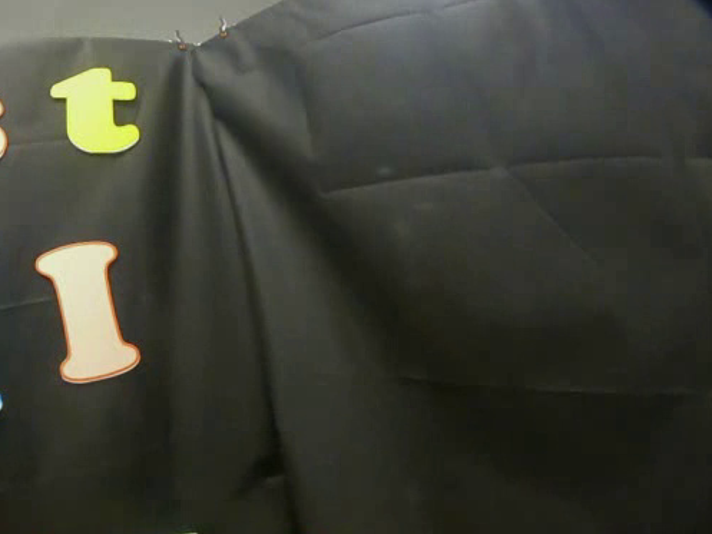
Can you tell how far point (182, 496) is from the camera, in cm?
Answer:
71.3 centimeters or so.
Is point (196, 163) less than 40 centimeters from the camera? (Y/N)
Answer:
N.
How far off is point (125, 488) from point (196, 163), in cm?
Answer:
Straight line: 73.2 centimeters.
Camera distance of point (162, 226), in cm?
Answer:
It's 81.7 centimeters away.
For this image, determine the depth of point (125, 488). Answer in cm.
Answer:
That's 64.2 centimeters.
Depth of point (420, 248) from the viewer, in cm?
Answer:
About 75.3 centimeters.
